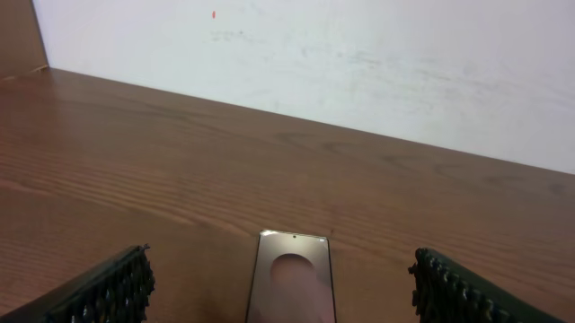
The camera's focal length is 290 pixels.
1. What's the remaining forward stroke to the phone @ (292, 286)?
124 mm.
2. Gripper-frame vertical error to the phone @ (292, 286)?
155 mm down.
